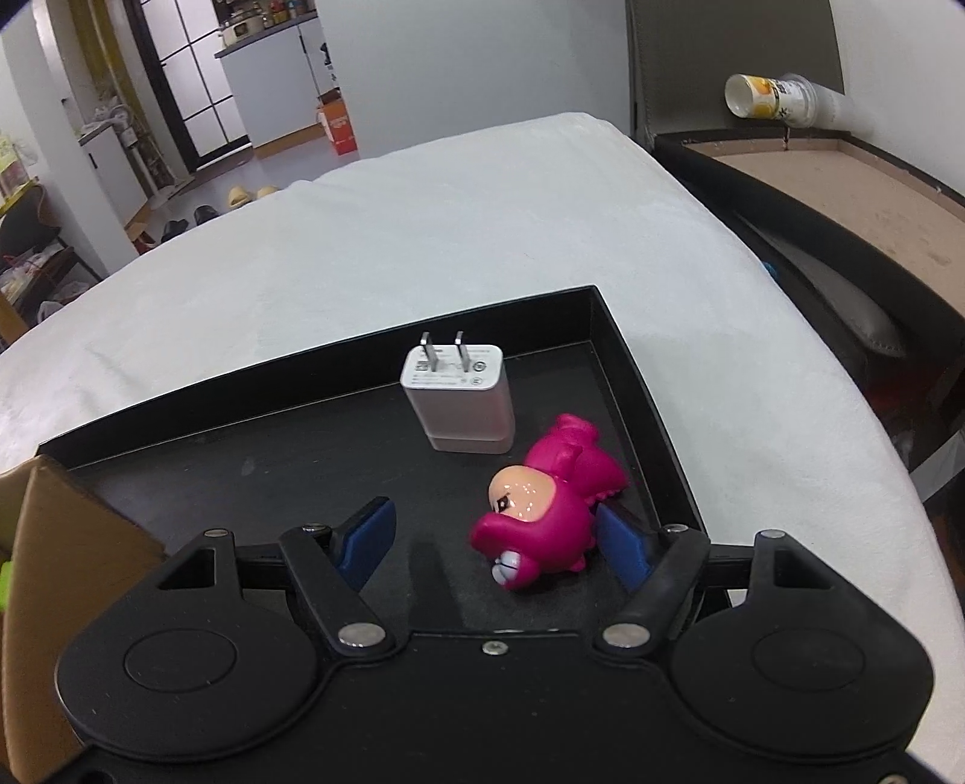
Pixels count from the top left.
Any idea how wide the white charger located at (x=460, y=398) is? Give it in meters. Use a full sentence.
The physical width of the white charger located at (x=460, y=398) comes out to 0.038 m.
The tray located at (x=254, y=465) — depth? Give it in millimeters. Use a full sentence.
The tray located at (x=254, y=465) sits 198 mm from the camera.
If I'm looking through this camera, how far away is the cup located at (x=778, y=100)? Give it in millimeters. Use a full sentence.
The cup located at (x=778, y=100) lies at roughly 383 mm from the camera.
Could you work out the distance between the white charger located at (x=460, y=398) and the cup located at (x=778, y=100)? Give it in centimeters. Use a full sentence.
The white charger located at (x=460, y=398) and the cup located at (x=778, y=100) are 56.8 cm apart.
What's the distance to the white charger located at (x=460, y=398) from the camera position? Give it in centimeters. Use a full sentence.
Along the camera's viewing axis, the white charger located at (x=460, y=398) is 15.9 cm out.
